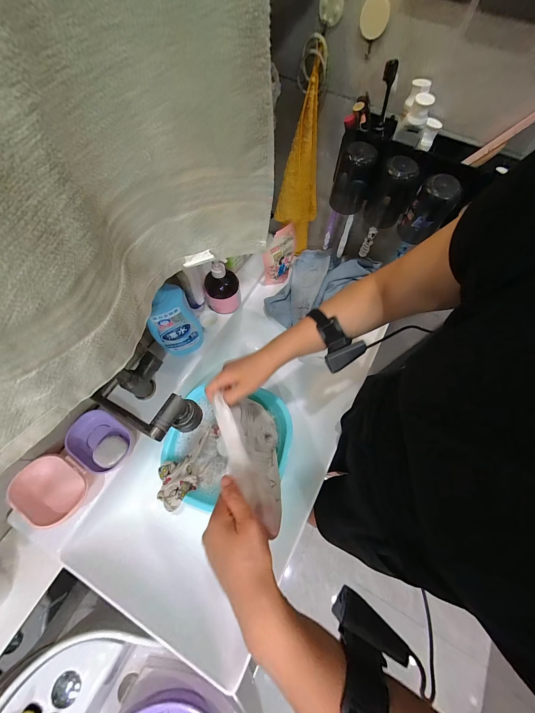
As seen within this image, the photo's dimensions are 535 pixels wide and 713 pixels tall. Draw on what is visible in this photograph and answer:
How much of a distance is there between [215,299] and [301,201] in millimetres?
333

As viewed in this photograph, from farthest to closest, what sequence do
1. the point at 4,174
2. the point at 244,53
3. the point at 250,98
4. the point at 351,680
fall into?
the point at 351,680 → the point at 250,98 → the point at 244,53 → the point at 4,174

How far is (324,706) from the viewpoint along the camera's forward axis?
0.727ft

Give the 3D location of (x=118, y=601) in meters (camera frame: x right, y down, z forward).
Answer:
(-0.261, 0.428, 0.482)

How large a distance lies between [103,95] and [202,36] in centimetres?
8.0

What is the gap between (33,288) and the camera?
17.6 cm

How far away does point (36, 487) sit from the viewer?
1.606 feet

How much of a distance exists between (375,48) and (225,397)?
60.6 centimetres

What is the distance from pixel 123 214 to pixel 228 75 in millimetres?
142

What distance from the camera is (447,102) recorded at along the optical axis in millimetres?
420

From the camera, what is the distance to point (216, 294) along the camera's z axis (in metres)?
0.61

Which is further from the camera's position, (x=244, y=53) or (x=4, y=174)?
(x=244, y=53)

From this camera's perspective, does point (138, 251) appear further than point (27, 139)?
Yes

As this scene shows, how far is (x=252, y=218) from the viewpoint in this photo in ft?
1.06

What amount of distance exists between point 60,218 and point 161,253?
0.14m

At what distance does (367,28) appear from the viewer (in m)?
0.40

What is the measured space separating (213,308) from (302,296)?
0.23 m

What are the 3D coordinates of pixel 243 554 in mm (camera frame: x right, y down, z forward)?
(-25, 203, 278)

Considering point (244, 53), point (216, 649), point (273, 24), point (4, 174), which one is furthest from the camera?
point (216, 649)

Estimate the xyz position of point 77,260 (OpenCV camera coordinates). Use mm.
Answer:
(-141, -72, 195)

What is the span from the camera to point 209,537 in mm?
304

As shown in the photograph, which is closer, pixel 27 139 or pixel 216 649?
pixel 27 139

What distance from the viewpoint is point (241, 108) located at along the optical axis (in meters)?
0.20
